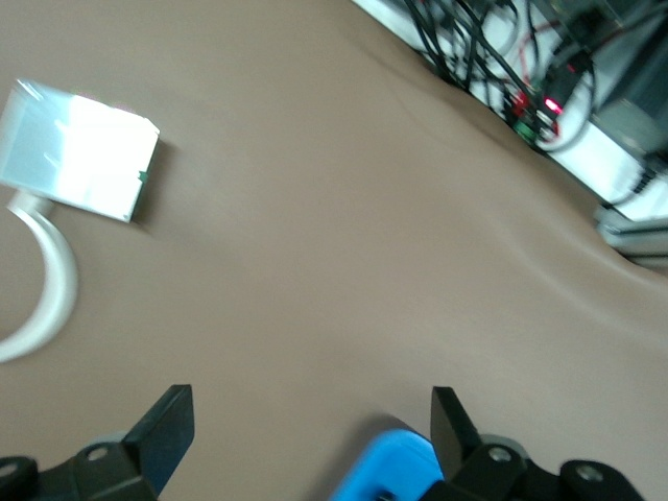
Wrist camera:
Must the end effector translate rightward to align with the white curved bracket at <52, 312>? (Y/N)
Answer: N
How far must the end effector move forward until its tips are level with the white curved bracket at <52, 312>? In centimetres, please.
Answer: 23.5 centimetres
